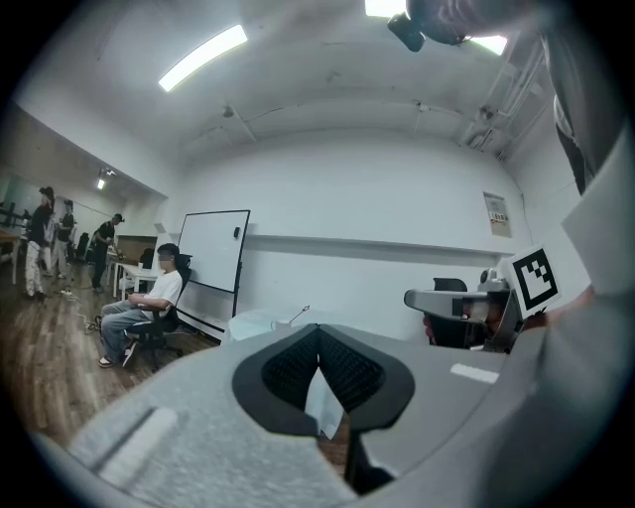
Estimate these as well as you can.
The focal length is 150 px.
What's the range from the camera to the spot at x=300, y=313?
Approx. 1.30 metres.

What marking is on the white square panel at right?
a black and white square marker

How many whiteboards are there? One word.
One

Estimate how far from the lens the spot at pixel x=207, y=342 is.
Approx. 1.62 metres.

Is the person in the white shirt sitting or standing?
sitting

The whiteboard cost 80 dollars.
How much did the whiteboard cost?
80 dollars

